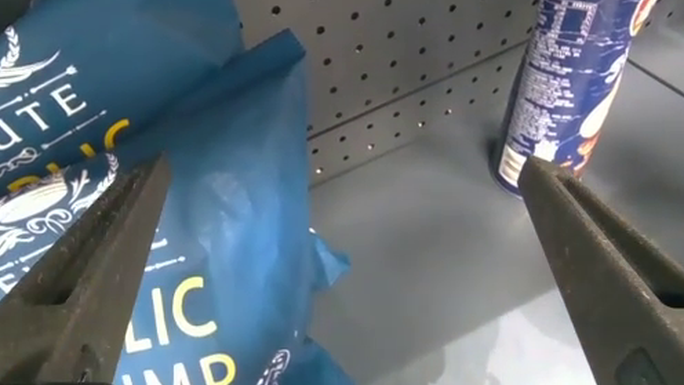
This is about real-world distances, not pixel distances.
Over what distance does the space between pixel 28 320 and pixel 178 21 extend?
13.0cm

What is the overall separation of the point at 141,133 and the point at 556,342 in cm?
27.7

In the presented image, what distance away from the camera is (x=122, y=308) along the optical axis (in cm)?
8.9

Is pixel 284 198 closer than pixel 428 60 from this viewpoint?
Yes

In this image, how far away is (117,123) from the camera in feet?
0.567

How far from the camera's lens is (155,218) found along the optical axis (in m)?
0.111

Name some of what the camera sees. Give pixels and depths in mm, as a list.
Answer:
- blue bags [229,217]: 156 mm

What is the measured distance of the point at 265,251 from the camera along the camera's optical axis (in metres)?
0.164

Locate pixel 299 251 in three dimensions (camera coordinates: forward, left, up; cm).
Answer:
(18.4, 1.7, -2.4)

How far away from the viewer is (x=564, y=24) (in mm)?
241

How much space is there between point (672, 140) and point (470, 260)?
0.204 m

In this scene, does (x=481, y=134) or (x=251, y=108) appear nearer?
(x=251, y=108)

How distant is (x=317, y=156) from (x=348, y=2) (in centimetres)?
12.5

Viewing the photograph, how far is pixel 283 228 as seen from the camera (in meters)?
0.173

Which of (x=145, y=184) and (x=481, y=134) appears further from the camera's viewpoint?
(x=481, y=134)

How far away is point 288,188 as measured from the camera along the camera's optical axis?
0.177 meters

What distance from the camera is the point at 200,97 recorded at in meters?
0.177

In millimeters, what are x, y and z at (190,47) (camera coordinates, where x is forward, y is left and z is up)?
(173, 59, 56)
